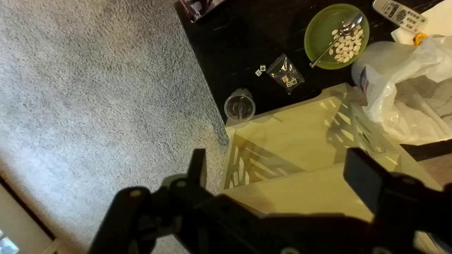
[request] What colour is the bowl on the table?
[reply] The bowl is green.
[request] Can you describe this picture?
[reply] A robot gripper hangs over a pale yellow plastic basket beside a dark table that holds a bowl with a spoon, a clear cup, a remote and some plastic bags, with carpet on the floor to the left.
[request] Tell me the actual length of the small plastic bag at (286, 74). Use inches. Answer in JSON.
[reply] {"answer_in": 4.5}
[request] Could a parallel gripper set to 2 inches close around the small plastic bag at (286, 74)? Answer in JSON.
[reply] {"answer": false}
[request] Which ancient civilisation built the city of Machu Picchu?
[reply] The Inca
